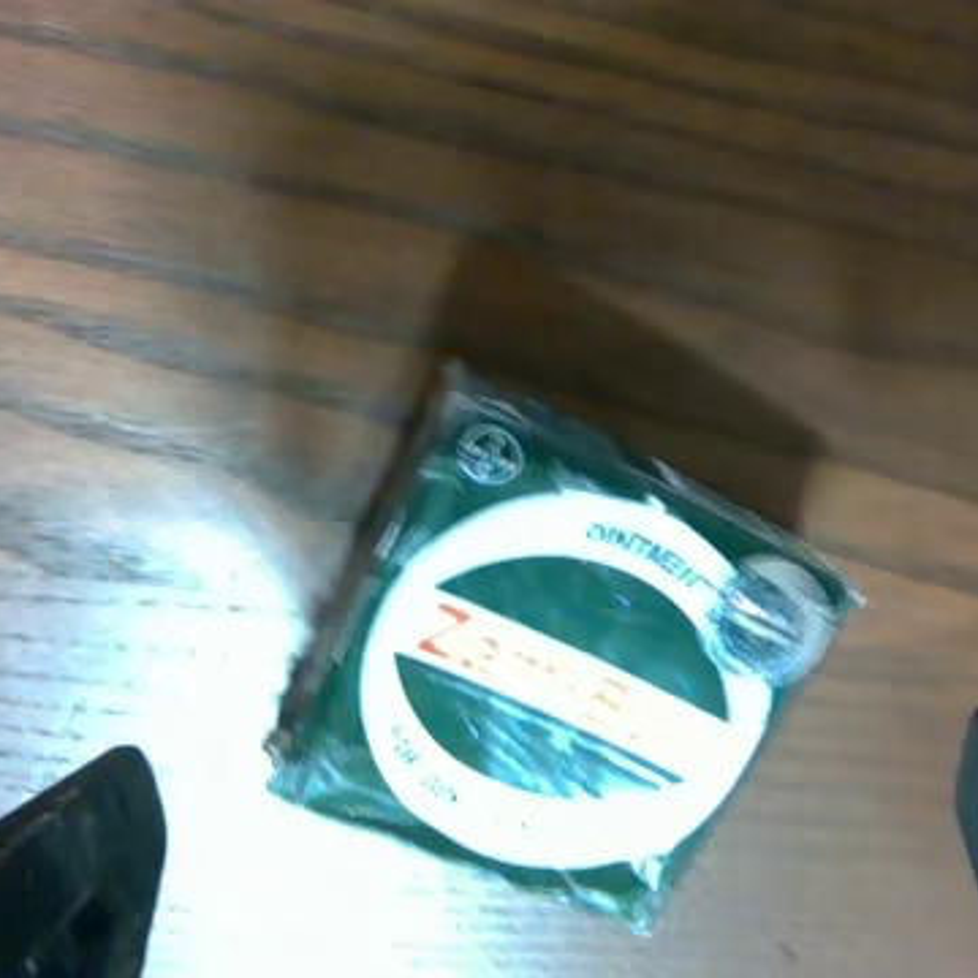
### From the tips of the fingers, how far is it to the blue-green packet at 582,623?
around 1.1 inches

